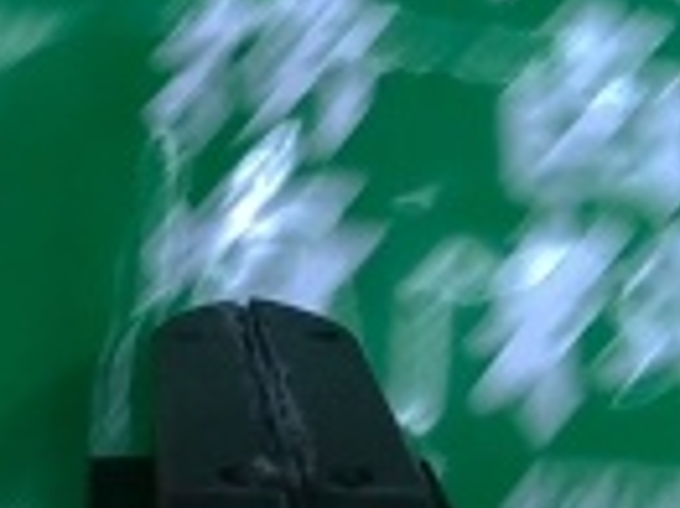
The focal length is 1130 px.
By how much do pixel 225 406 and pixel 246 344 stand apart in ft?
0.035

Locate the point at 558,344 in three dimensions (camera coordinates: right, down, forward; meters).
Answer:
(0.019, 0.008, 0.106)

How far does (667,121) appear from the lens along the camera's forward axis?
5.42 inches

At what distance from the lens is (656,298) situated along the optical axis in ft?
0.375

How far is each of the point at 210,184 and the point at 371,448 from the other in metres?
0.041

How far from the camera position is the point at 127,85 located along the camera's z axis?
0.136 metres

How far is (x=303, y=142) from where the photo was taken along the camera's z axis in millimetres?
117

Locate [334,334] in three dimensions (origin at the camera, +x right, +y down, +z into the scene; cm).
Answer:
(-0.1, 0.7, 10.0)

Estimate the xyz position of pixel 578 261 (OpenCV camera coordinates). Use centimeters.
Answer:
(2.2, 0.1, 11.3)

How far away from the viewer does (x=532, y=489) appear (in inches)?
3.91

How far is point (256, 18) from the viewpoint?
0.138 meters

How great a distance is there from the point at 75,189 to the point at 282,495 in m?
0.064

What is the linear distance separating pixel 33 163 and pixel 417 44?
47mm

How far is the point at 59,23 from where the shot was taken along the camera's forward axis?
0.138m

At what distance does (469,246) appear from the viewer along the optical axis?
4.35 inches

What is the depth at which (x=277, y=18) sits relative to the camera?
0.139 metres

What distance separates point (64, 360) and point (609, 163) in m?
0.065
